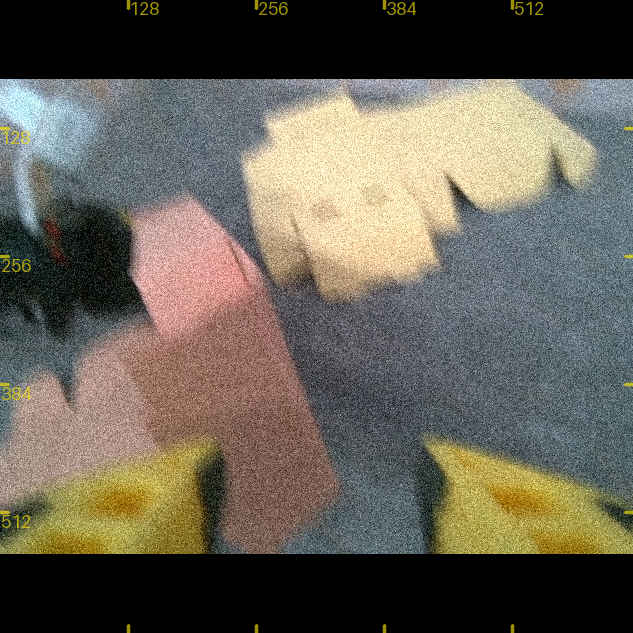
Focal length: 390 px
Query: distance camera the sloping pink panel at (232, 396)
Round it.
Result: 5 in.
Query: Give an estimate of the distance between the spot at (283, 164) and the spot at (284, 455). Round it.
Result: 13 in.
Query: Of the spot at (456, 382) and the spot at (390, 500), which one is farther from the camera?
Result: The spot at (456, 382).
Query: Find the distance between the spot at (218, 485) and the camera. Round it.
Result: 3 in.
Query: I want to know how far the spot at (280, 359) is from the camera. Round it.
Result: 5 in.
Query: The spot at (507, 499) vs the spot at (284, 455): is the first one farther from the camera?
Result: No.
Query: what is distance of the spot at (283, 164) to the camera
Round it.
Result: 16 in.
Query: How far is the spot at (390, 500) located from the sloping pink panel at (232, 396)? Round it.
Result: 6 in.
